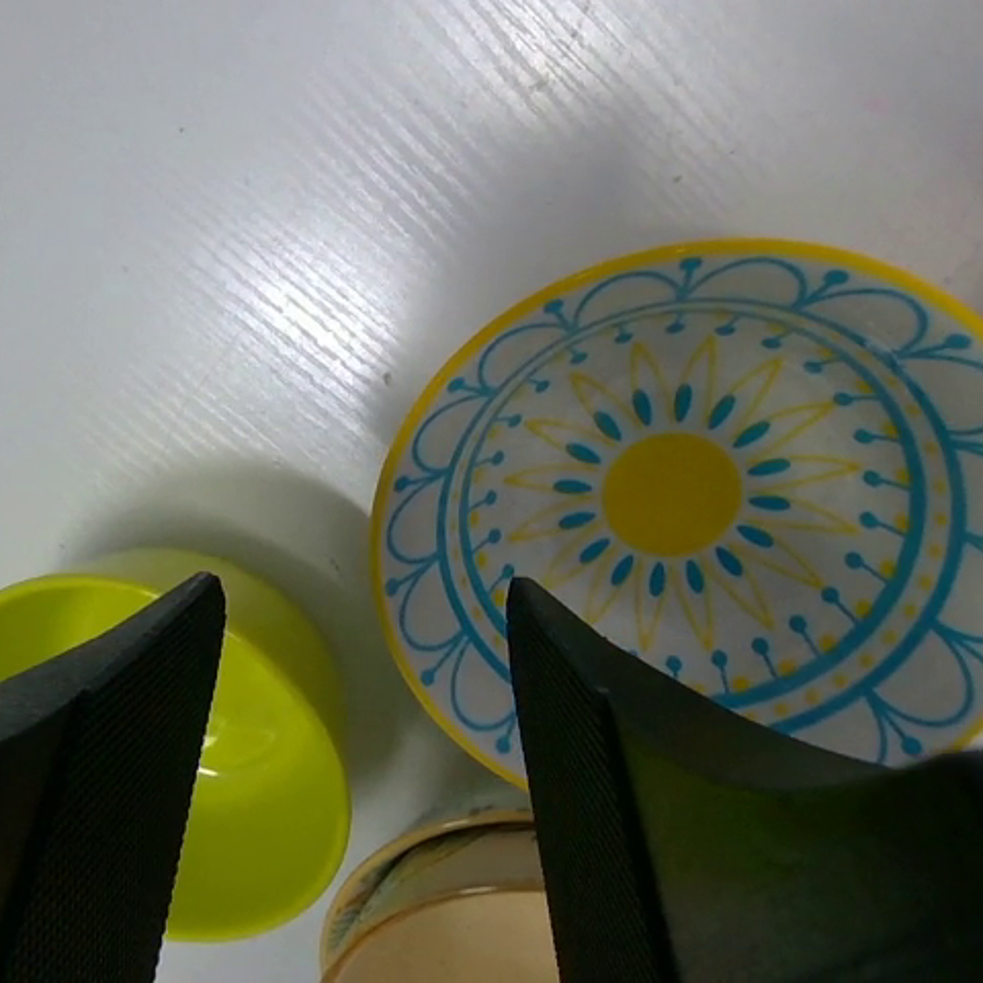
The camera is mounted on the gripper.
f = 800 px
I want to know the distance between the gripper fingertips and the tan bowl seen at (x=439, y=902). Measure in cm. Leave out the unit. 7.1
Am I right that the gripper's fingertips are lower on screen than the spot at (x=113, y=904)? no
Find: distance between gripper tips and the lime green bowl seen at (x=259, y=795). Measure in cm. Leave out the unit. 11.9
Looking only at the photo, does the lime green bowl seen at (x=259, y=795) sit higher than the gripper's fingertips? no
